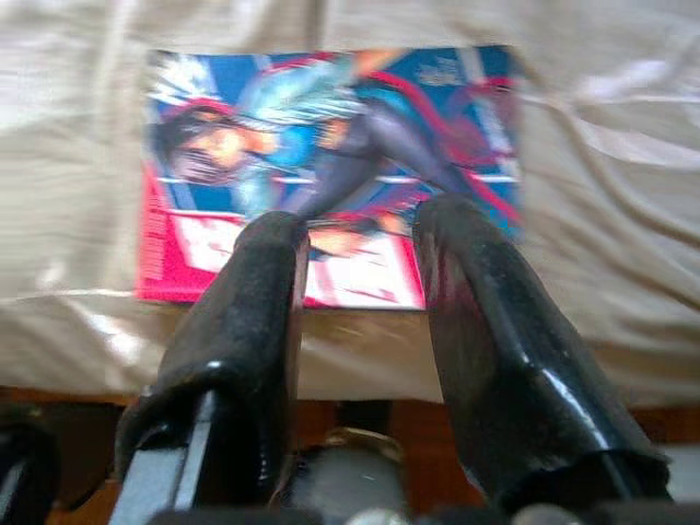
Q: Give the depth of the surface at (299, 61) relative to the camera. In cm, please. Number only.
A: 26.2
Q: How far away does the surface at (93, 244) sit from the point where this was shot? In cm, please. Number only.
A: 26.9
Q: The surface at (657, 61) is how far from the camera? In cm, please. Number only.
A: 25.5
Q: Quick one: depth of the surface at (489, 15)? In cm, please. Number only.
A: 26.1
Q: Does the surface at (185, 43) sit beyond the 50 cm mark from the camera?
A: no
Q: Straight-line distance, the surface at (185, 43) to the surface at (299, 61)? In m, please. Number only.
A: 0.075
